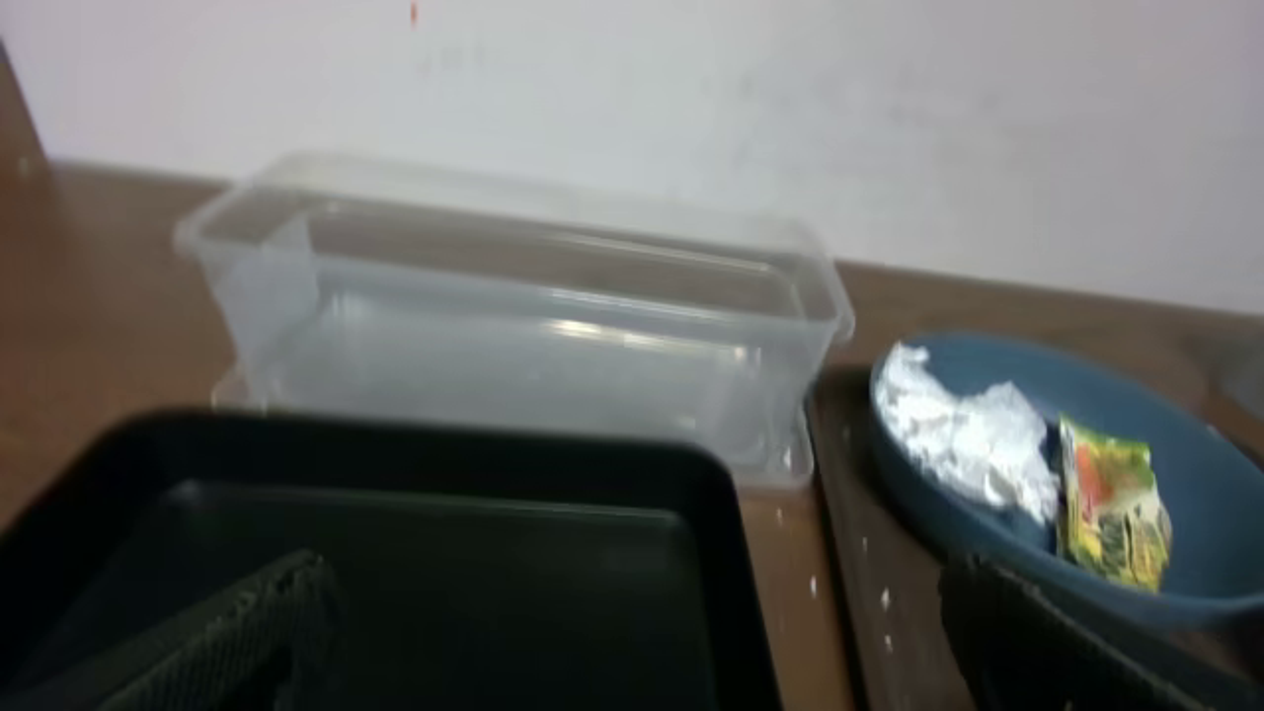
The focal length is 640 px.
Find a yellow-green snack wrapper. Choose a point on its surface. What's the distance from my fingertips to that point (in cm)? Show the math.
Where the fingertips would meet: at (631, 584), depth ≈ 9.5 cm
Yellow-green snack wrapper: at (1116, 526), depth ≈ 32.9 cm
Ahead = object depth - fingertip depth = 32.9 - 9.5 = 23.4 cm
Right of the fingertips ≈ 24.9 cm
Down from the fingertips ≈ 5.4 cm
Distance = √(ahead² + right² + down²) = √(23.4² + 24.9² + 5.4²) = 34.6 cm
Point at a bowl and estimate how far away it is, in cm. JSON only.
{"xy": [1209, 476], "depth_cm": 34.5}
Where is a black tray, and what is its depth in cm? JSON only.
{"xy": [538, 559], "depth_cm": 29.1}
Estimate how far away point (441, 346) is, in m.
0.32
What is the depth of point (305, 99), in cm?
55.2
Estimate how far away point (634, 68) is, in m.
0.53
